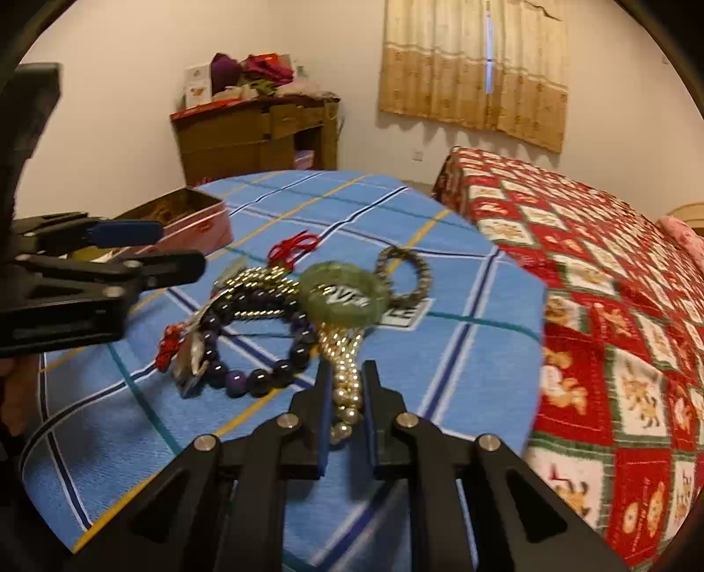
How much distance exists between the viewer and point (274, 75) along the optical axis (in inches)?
45.19

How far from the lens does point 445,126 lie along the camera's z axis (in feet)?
5.468

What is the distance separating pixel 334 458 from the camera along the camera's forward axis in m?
0.102

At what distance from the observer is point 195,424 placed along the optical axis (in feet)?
0.380

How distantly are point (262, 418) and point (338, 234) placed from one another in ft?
0.633

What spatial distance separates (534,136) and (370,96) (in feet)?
4.329

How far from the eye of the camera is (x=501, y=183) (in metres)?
0.521

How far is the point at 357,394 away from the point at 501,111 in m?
2.154

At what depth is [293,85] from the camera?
122.1cm

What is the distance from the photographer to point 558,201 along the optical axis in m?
0.473

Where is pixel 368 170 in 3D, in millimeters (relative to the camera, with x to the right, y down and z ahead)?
(208, -1111, 2117)

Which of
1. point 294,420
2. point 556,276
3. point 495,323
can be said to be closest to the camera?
point 294,420

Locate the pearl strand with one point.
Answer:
(343, 375)

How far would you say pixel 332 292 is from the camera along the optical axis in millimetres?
177

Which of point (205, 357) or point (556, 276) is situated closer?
point (205, 357)

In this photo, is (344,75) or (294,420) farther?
(344,75)

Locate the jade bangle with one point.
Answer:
(345,298)

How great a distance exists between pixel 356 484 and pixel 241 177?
0.513 meters

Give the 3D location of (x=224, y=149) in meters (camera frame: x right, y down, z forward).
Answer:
(-0.594, -0.751, 1.099)
